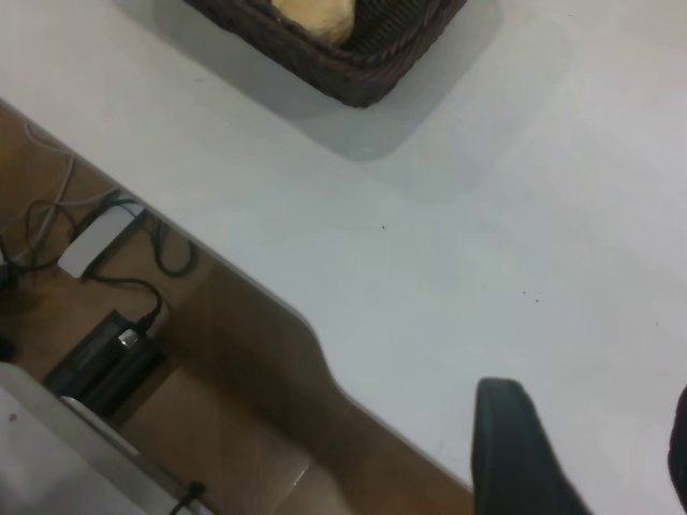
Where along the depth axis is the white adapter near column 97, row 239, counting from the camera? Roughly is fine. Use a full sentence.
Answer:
The estimated depth of the white adapter near column 97, row 239 from the camera is 145 centimetres.
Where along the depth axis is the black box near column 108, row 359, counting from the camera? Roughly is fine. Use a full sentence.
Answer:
The estimated depth of the black box near column 108, row 359 from the camera is 131 centimetres.
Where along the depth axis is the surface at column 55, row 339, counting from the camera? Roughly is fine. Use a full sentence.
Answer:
The estimated depth of the surface at column 55, row 339 from the camera is 141 centimetres.
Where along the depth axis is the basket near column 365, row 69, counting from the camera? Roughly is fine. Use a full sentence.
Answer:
The estimated depth of the basket near column 365, row 69 from the camera is 40 centimetres.
